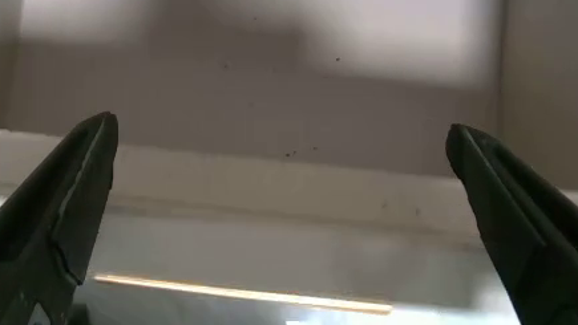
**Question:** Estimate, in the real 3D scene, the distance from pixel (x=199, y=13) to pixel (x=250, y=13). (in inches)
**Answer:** I'd say 1.3 inches.

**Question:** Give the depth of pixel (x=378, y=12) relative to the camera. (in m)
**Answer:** Looks like 0.290 meters.

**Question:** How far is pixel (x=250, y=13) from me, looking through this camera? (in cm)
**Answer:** Looks like 28.5 centimeters.

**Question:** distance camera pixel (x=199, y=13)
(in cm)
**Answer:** Maybe 28.3 centimeters.

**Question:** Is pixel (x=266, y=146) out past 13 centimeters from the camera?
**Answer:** Yes.

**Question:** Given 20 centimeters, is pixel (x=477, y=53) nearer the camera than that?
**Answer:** No.

